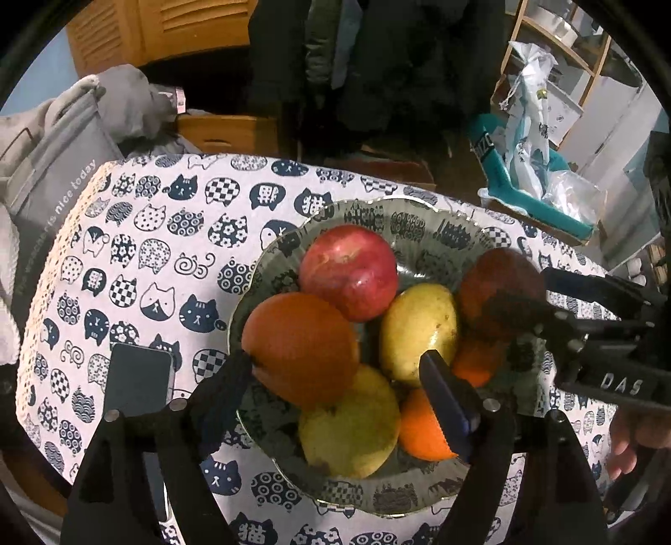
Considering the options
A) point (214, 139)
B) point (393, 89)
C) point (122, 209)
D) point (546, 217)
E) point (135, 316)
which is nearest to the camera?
point (135, 316)

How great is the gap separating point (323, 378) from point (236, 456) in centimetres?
12.8

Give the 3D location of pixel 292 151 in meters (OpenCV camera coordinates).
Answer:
(-0.122, -0.391, 0.690)

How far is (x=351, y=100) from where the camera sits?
0.350m

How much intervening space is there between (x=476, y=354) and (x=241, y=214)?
0.803 ft

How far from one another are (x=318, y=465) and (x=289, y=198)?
230 mm

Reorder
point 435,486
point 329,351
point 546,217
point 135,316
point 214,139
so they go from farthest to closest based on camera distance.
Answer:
point 214,139 → point 546,217 → point 135,316 → point 435,486 → point 329,351

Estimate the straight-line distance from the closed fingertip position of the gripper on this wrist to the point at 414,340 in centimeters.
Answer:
5.7

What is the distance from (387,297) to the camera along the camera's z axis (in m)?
0.173

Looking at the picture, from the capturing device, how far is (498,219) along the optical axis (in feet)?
0.839

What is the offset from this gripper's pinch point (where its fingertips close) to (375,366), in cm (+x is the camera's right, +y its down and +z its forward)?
(3.2, 2.8, 5.4)

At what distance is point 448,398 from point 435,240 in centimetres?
19.8

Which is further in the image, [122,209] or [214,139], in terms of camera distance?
[214,139]

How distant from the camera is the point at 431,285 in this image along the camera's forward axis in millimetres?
177

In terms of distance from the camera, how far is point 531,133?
1.051 feet

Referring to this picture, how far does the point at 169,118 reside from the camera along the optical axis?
50.2cm

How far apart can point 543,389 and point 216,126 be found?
855 millimetres

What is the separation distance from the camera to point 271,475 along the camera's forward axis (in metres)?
0.158

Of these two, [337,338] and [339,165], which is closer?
[337,338]

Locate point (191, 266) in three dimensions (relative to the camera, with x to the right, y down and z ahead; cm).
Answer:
(-13.7, -1.6, 22.1)

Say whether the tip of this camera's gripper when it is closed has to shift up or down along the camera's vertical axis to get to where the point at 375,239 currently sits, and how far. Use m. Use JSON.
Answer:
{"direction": "up", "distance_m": 0.065}

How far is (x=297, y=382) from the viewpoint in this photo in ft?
0.365

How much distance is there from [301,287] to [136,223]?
21.2 centimetres

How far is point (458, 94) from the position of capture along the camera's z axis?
1.171 feet

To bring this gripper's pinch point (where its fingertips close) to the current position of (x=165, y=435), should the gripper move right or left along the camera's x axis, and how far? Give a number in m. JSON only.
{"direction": "left", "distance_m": 0.050}

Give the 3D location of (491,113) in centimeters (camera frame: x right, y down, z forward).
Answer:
(37.3, -40.0, 42.4)

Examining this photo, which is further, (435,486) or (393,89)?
(393,89)
